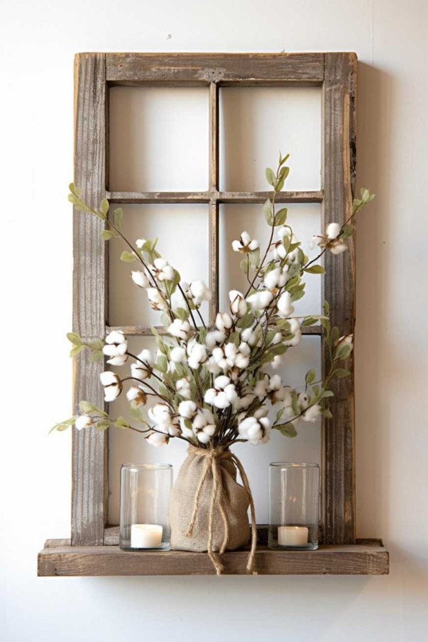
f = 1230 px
- If I'm looking through this camera, how far away is the wall-mounted frame near 93,303?
- 2.20 metres
- Next, the distance between the jute string near 216,491 and the wall-mounted frame near 93,303.
- 0.41 metres
- Can you tell how far the bouquet of cotton stems near 219,356 is from the camera?
- 2.00 metres
- Guess how far the jute string near 216,491 is from the lens.
- 2.05 metres
- need distance the glass candle holder near 145,506 to the spot at 252,348
- 0.34 metres
- More than 4 metres between the camera and the glass candle holder near 145,506? (Y/N)
- N
- The spot at 252,348 is how far from the camera?
- 2.05 metres
- Is the spot at 388,142 less than 5 metres away from where the picture was taken? (Y/N)
- Y
